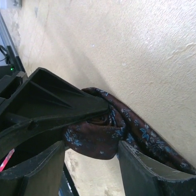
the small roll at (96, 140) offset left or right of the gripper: Right by 6 millimeters.
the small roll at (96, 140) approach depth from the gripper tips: 13 millimeters.
